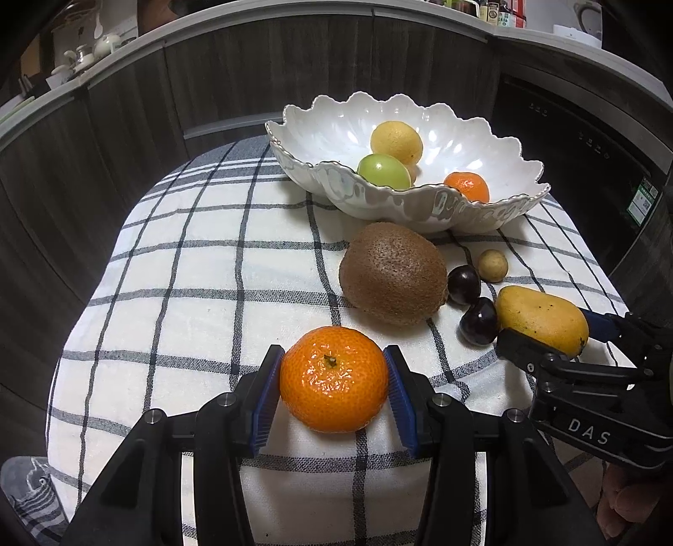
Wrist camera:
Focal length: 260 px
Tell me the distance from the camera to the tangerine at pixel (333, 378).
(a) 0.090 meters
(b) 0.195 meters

a

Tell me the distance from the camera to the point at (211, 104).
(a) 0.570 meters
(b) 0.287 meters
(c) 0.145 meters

a

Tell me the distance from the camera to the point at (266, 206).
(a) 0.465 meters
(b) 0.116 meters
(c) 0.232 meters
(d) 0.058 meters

c

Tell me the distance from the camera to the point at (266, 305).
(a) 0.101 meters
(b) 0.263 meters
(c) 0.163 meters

c

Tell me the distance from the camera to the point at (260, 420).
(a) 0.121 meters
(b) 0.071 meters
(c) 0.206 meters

b

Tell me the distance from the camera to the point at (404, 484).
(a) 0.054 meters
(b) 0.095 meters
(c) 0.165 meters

b

